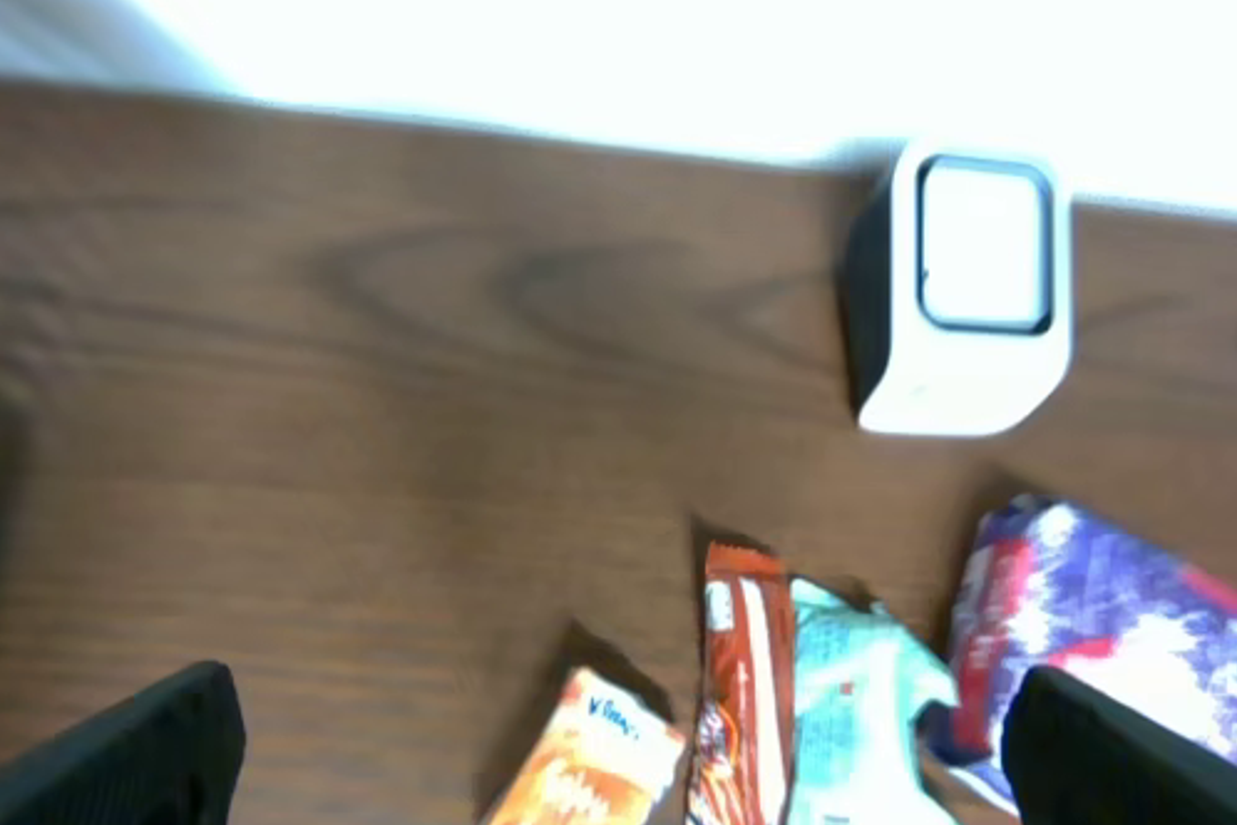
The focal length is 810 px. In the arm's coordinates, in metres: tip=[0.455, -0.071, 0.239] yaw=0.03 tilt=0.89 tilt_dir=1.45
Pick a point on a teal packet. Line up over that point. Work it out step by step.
Teal packet: pixel (868, 823)
Going straight down, the gripper lands at: (495, 764)
Error right in the picture: about 0.136 m
Error up in the picture: about -0.019 m
Picture right, in the arm's axes = (cos(yaw), sin(yaw)) = (cos(0.03), sin(0.03)) = (1.000, 0.030)
Picture up, in the arm's axes = (-sin(yaw), cos(yaw)) = (-0.030, 1.000)
Move = error right * picture right + error up * picture up = 0.136 * (1.000, 0.030) + (-0.019) * (-0.030, 1.000) = (0.137, -0.015) m
Goal = tip + move = (0.455, -0.071) + (0.137, -0.015) = (0.592, -0.086) m
Distance to move = sqrt(0.137^2 + (-0.015)^2) = 0.138 m
Lined up already (within 0.02 m)? 0.138 >= 0.02, so no
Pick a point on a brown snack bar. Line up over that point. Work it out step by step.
Brown snack bar: pixel (741, 776)
Going straight down, the gripper lands at: (495, 764)
Error right in the picture: about 0.093 m
Error up in the picture: about -0.004 m
Picture right, in the arm's axes = (cos(yaw), sin(yaw)) = (cos(0.03), sin(0.03)) = (1.000, 0.030)
Picture up, in the arm's axes = (-sin(yaw), cos(yaw)) = (-0.030, 1.000)
Move = error right * picture right + error up * picture up = 0.093 * (1.000, 0.030) + (-0.004) * (-0.030, 1.000) = (0.093, -0.001) m
Goal = tip + move = (0.455, -0.071) + (0.093, -0.001) = (0.548, -0.072) m
Distance to move = sqrt(0.093^2 + (-0.001)^2) = 0.093 m
Lined up already (within 0.02 m)? 0.093 >= 0.02, so no
